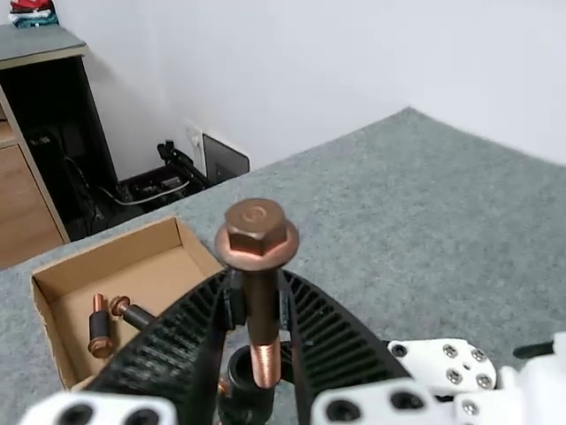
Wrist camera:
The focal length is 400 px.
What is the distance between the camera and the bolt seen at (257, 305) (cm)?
Maybe 12.3 centimeters.
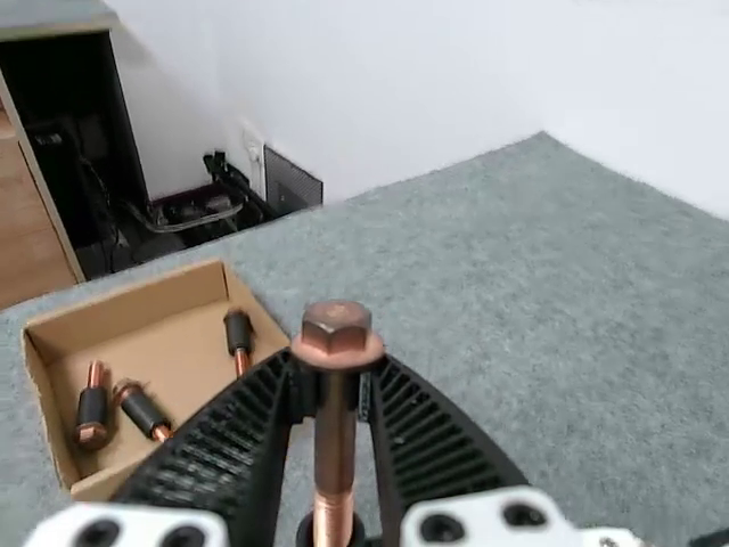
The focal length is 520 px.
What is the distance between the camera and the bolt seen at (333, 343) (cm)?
Maybe 12.0 centimeters.
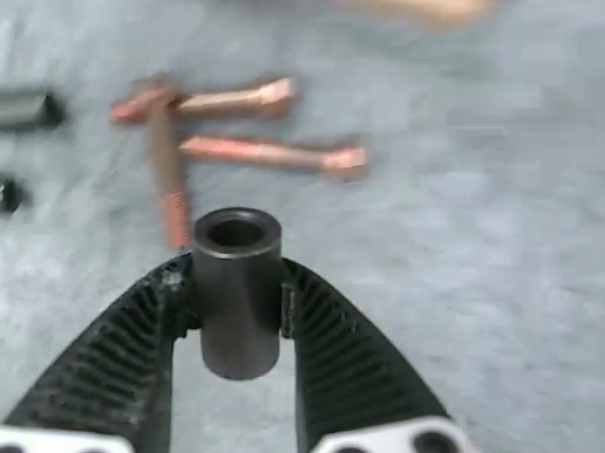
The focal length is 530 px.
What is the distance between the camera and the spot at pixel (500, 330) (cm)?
Maybe 25.2 centimeters.
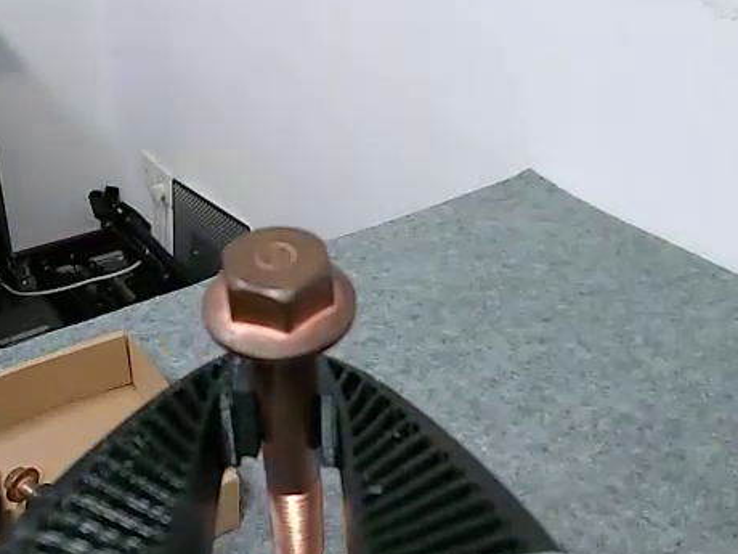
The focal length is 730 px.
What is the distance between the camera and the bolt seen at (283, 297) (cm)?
Maybe 10.7 centimeters.
